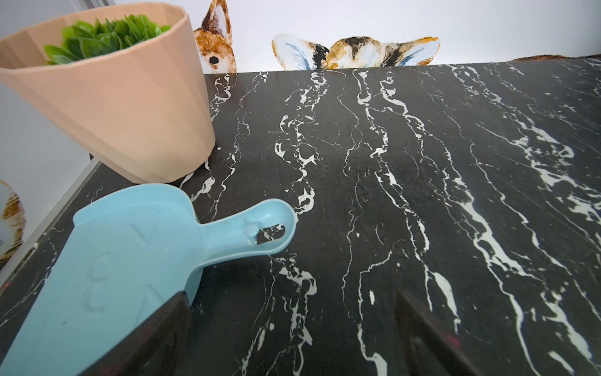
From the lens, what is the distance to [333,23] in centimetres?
33.9

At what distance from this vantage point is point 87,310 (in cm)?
14.2

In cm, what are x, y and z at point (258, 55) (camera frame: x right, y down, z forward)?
(-6.4, -21.3, 37.4)

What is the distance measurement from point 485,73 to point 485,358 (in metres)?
0.37

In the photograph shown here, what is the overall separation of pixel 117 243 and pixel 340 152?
0.22 metres

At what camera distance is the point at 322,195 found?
198 mm

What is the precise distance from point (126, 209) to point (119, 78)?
10.2 centimetres

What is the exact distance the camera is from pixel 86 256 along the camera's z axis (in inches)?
6.49

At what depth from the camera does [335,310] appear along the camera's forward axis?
0.14 meters

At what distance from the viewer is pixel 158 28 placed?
7.91 inches

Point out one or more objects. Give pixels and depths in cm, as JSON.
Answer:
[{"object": "light blue scoop", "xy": [130, 260], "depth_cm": 16.1}]

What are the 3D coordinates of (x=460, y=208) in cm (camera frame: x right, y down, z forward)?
(14.6, 2.1, 18.4)

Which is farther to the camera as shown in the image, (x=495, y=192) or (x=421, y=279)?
(x=495, y=192)

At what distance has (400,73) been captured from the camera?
1.098ft

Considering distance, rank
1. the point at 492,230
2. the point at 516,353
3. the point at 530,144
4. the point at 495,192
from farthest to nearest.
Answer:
the point at 530,144 → the point at 495,192 → the point at 492,230 → the point at 516,353

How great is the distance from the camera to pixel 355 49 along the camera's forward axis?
0.36 metres

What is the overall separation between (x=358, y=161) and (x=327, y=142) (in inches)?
1.63

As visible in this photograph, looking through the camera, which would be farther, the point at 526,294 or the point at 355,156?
the point at 355,156
